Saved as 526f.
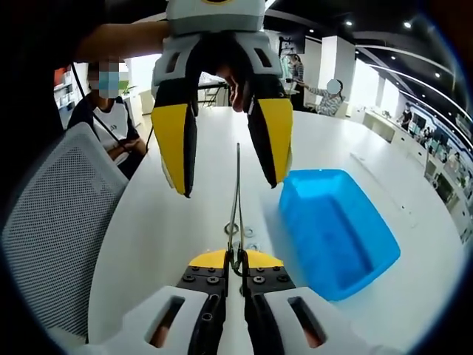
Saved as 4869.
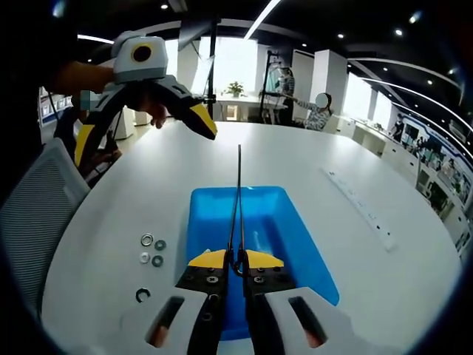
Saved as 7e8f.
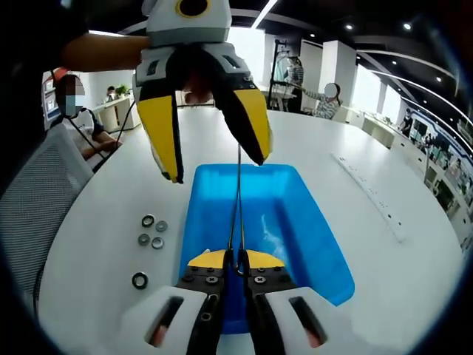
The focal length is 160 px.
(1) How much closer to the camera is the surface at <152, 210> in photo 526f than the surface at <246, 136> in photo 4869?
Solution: 0.350 metres
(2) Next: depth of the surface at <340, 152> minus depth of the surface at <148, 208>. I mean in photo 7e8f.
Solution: 0.193 metres
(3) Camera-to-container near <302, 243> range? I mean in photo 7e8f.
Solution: 0.146 metres
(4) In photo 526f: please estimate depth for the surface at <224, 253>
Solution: 0.102 metres
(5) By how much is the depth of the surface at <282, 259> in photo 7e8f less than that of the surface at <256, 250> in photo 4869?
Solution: 0.037 metres
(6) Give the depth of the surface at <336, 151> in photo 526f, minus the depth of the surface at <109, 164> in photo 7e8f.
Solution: 0.116 metres
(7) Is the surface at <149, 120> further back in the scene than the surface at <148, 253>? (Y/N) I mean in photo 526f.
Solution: Y
